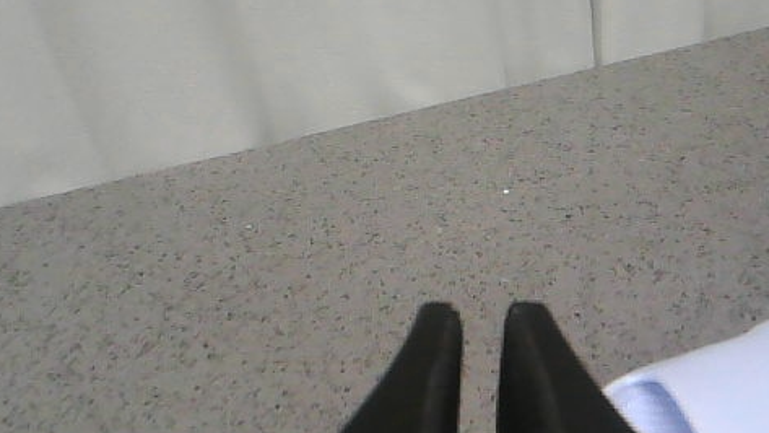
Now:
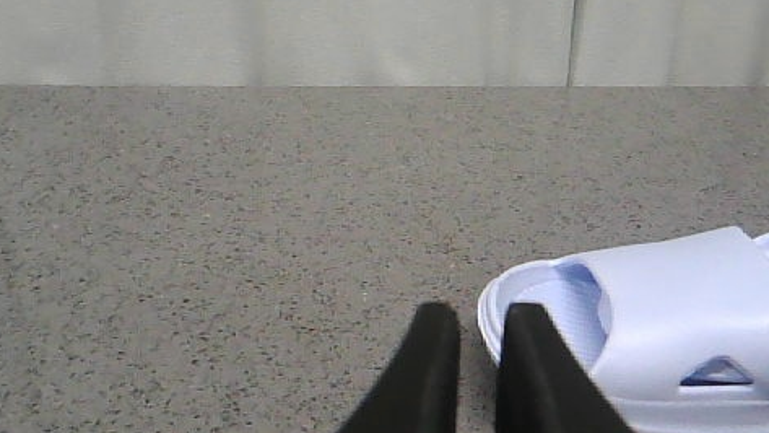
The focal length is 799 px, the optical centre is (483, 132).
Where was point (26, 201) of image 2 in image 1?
[55, 371]
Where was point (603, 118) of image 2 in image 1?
[644, 105]
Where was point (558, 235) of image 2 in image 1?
[625, 294]
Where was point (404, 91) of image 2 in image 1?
[423, 117]
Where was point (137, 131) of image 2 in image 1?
[152, 241]
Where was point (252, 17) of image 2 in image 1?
[244, 75]
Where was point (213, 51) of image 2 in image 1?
[212, 120]
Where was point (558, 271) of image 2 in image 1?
[641, 394]
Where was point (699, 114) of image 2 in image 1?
[748, 76]
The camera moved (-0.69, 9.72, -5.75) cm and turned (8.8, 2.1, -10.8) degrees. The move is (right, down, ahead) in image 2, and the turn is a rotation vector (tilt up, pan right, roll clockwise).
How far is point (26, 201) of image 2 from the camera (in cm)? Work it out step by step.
Same point in image 1: (55, 371)
Lens distortion: small
Without the rotation = (55, 371) rotated by (-8.8, -2.1, 10.8) degrees = (-60, 422)
Disparity in y = 422 − 201 = 221 px
Pixels from centre = 422 − 132 = 290 px
Depth = (focal length × move down − pixels from centre × move ahead) ÷ disparity = (799 × 9.72 − 290 × (-5.75)) ÷ 221 = (7766.28 − (-1667.5)) ÷ 221 = 9433.78 ÷ 221 = 42.7 cm
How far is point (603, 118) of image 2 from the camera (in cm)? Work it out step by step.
Same point in image 1: (644, 105)
Lens distortion: small
Without the rotation = (644, 105) rotated by (-8.8, -2.1, 10.8) degrees = (606, 255)
Disparity in y = 255 − 118 = 137 px
Pixels from centre = 255 − 132 = 123 px
Depth = (focal length × move down − pixels from centre × move ahead) ÷ disparity = (799 × 9.72 − 123 × (-5.75)) ÷ 137 = (7766.28 − (-707.25)) ÷ 137 = 8473.53 ÷ 137 = 61.9 cm
